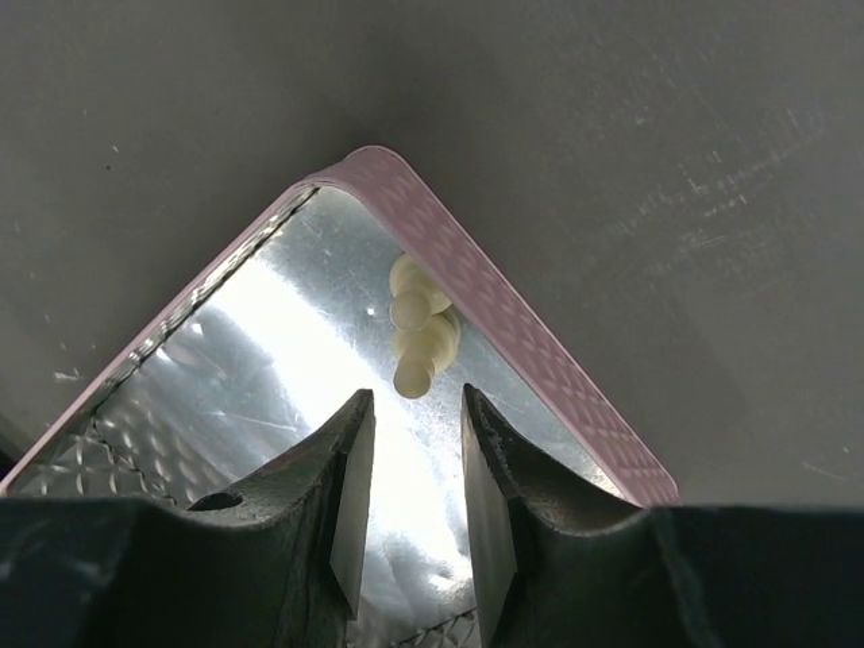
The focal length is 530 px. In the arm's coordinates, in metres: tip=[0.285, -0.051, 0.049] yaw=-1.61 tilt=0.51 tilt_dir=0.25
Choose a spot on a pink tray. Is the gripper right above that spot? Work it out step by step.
Pink tray: at (540, 351)
Spot straight below the gripper: (418, 399)
Error right in the picture ~ 0.033 m
Error up in the picture ~ 0.012 m
Picture right, in the arm's axes = (cos(yaw), sin(yaw)) = (cos(-1.61), sin(-1.61)) = (-0.039, -0.999)
Picture up, in the arm's axes = (-sin(yaw), cos(yaw)) = (0.999, -0.039)
Move = error right * picture right + error up * picture up = 0.033 * (-0.039, -0.999) + 0.012 * (0.999, -0.039) = (0.011, -0.033) m
Goal = tip + move = (0.285, -0.051) + (0.011, -0.033) = (0.296, -0.084) m
Distance to move = sqrt(0.011**2 + (-0.033)**2) = 0.035 m
Lined up (within 0.02 m)? 0.035 >= 0.02, so no
